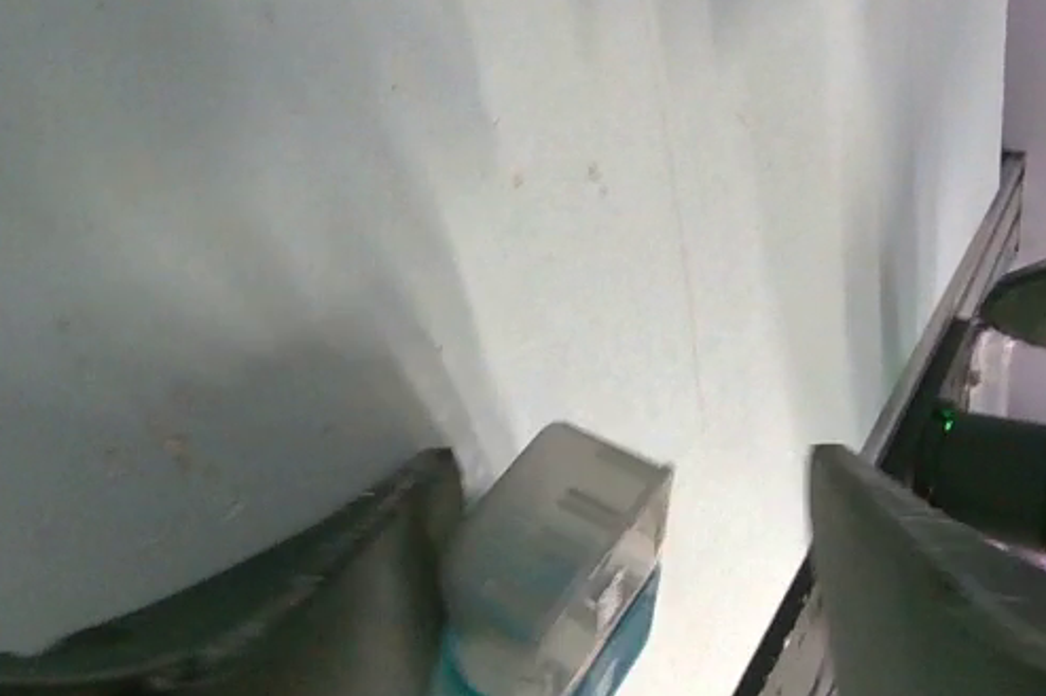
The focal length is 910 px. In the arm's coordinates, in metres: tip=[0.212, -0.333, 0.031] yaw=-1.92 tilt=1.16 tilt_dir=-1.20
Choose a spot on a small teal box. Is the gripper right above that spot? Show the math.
Small teal box: at (557, 587)
Going straight down, the gripper lands at: (625, 470)
Error right in the image: about -0.027 m
Error up in the image: about -0.009 m
Image right, in the arm's axes = (cos(yaw), sin(yaw)) = (cos(-1.92), sin(-1.92)) = (-0.342, -0.940)
Image up, in the arm's axes = (-sin(yaw), cos(yaw)) = (0.940, -0.342)
Move = error right * image right + error up * image up = -0.027 * (-0.342, -0.940) + (-0.009) * (0.940, -0.342) = (0.001, 0.028) m
Goal = tip + move = (0.212, -0.333) + (0.001, 0.028) = (0.213, -0.305) m
Distance to move = sqrt(0.001^2 + 0.028^2) = 0.028 m
Lined up (within 0.02 m)? 0.028 >= 0.02, so no
